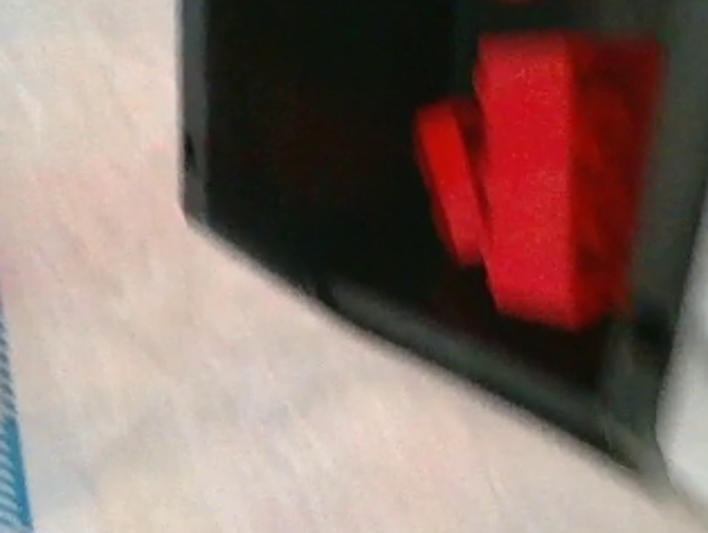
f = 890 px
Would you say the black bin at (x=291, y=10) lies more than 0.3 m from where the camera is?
no
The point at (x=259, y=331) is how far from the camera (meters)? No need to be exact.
Close to 0.33 m.
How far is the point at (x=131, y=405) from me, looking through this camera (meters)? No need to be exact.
About 0.43 m.
